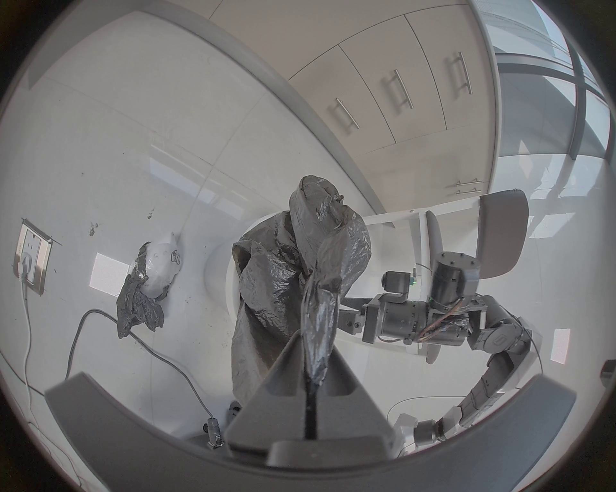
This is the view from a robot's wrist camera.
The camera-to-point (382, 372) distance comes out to 36.8 inches.
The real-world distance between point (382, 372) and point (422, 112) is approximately 58.0 inches.
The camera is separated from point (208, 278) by 13.8 inches.
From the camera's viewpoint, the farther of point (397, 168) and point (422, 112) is point (397, 168).
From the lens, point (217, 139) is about 14.9 inches away.
